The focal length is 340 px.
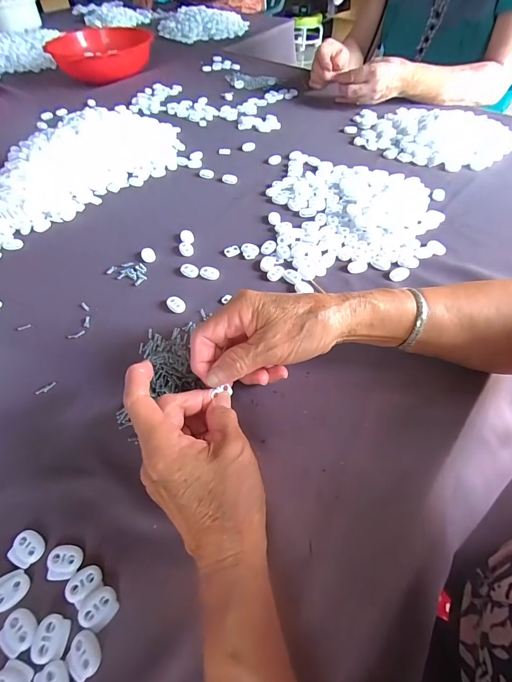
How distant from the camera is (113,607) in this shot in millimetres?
211

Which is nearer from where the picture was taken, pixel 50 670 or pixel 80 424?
pixel 50 670

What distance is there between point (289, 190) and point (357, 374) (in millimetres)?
307

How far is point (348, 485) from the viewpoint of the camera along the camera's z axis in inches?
10.09

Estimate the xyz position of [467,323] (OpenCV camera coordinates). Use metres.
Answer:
(0.173, -0.014, 0.275)

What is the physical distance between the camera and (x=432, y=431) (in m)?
0.286

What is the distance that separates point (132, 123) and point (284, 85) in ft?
1.156

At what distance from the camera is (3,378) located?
312 mm

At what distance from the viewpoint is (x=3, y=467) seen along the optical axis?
0.265 metres

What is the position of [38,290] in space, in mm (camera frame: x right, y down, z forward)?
(-245, -57, 380)

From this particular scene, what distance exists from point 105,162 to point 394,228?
43.4 cm

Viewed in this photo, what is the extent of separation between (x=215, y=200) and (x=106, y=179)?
0.173 meters

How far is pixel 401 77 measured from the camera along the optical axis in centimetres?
61.4

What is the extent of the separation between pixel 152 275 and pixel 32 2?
1.341 meters

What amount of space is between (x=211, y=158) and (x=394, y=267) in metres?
0.351

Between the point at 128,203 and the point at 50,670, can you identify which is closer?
the point at 50,670

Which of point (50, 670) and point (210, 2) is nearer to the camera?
point (50, 670)

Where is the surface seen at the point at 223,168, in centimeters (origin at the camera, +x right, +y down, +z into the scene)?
(-5.1, -26.9, 52.6)

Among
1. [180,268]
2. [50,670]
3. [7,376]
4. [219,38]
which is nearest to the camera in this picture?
[50,670]

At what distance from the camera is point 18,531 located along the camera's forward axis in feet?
0.777

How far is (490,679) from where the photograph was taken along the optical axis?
0.766 ft

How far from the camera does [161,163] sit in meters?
0.537

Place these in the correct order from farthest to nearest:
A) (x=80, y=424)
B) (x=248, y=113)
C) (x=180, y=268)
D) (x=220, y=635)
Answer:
1. (x=248, y=113)
2. (x=180, y=268)
3. (x=80, y=424)
4. (x=220, y=635)
